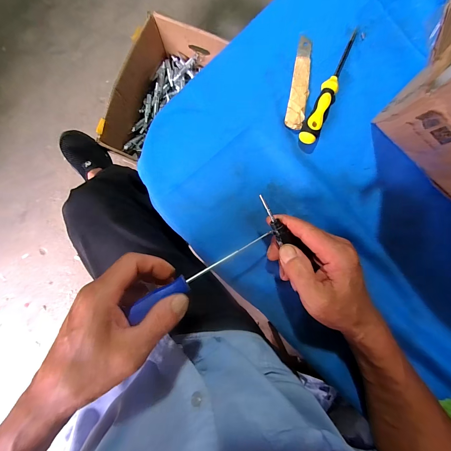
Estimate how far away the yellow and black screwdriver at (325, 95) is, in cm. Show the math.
Edges: (355, 29), (304, 145)
Actual size across the line of sight ~ 15.5 cm
Size in pixels = sqrt((355 - 304)**2 + (145 - 29)**2) = 127 px
Focal length ~ 250 px
Distance from the camera = focal length * actual size / size in pixels = 250 * 15.5 / 127 = 30.5 cm
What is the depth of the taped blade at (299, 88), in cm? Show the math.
Edges: (309, 38), (292, 130)
Actual size across the line of sight ~ 11.6 cm
Size in pixels = sqrt((309 - 292)**2 + (130 - 38)**2) = 94 px
Distance from the camera = focal length * actual size / size in pixels = 250 * 11.6 / 94 = 30.9 cm
